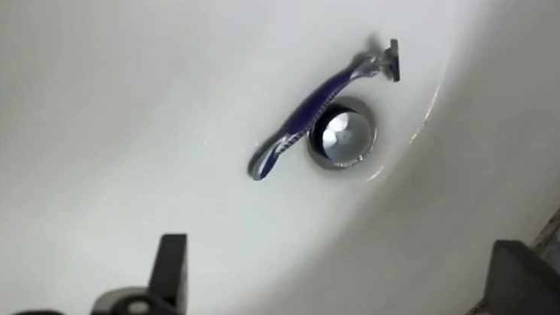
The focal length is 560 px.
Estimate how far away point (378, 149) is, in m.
0.399
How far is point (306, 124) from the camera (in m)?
0.362
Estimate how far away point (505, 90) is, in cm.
37.8
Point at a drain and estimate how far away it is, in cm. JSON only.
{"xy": [342, 132], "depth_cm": 38.0}
